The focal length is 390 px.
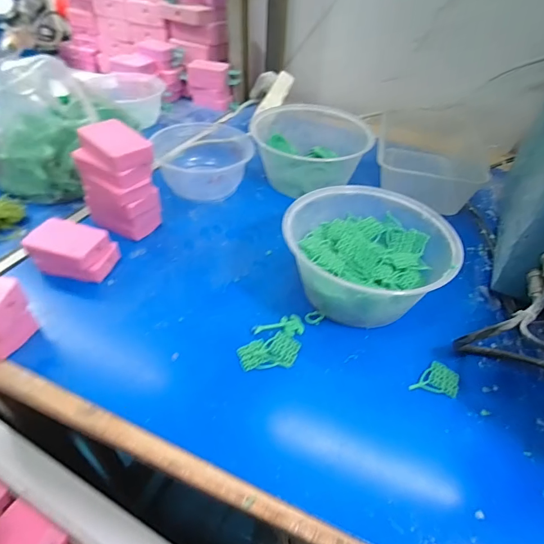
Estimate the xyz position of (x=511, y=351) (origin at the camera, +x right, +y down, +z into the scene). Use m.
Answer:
(0.237, 0.079, 0.370)

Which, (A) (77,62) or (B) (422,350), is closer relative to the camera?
(B) (422,350)

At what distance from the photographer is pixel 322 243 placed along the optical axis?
400mm

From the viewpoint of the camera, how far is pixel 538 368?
348 millimetres

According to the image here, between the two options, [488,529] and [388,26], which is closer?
[488,529]

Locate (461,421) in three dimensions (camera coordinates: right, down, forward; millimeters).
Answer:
(157, 124, 310)

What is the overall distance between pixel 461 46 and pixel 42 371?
2.458ft

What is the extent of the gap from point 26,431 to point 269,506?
331 millimetres

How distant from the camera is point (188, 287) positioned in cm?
41.3

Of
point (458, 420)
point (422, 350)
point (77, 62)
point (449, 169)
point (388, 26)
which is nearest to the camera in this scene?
point (458, 420)

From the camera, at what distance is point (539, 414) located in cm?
31.9

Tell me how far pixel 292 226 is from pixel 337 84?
1.697 ft

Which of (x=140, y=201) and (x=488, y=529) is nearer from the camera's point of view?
(x=488, y=529)

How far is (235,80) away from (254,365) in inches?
24.04

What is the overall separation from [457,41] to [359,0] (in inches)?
7.29

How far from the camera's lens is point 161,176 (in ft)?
1.748

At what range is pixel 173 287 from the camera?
1.352 feet

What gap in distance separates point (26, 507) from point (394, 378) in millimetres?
397

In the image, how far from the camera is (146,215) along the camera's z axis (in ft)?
1.489

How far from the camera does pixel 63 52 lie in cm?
87.3

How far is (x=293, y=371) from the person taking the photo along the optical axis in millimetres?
340

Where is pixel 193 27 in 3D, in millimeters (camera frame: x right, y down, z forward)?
(-143, -449, 738)

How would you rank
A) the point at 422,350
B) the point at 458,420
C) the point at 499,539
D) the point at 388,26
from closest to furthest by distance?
1. the point at 499,539
2. the point at 458,420
3. the point at 422,350
4. the point at 388,26
